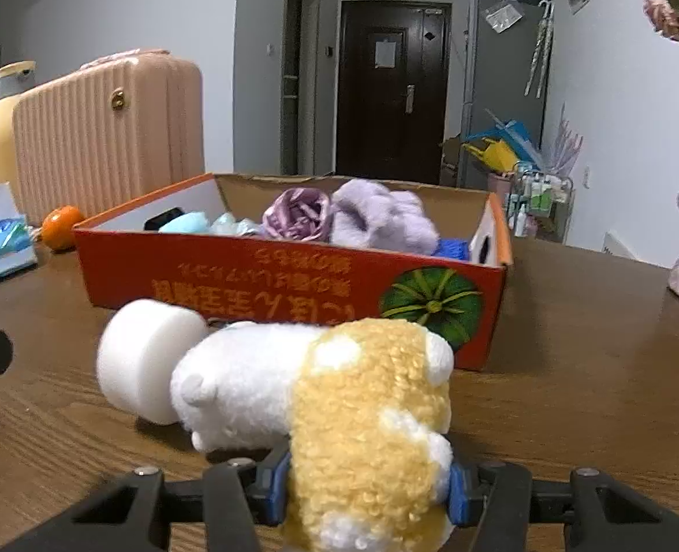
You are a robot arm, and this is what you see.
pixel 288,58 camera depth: 137.8 in
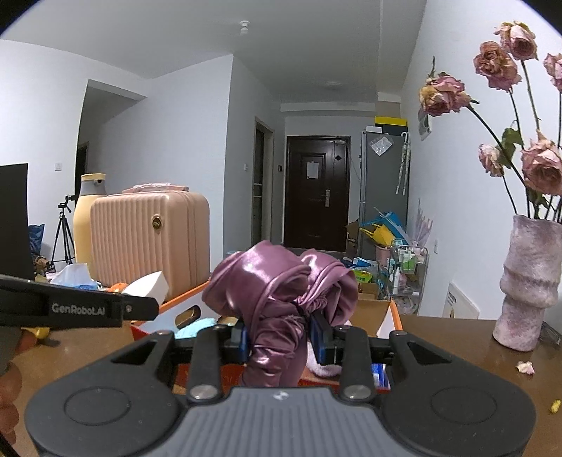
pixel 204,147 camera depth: 106.2 in
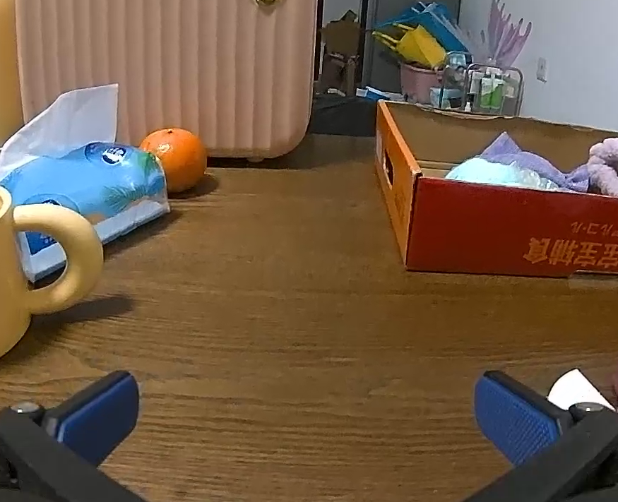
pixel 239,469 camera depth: 8.4 in
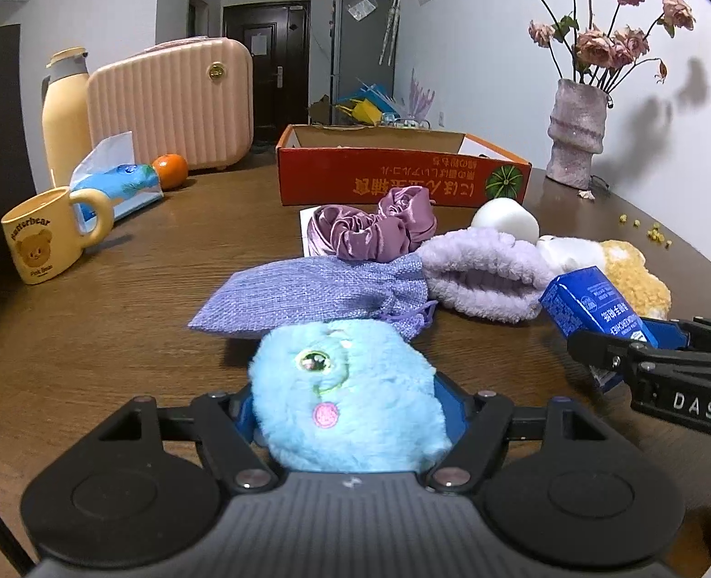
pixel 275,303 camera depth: 7.1 in
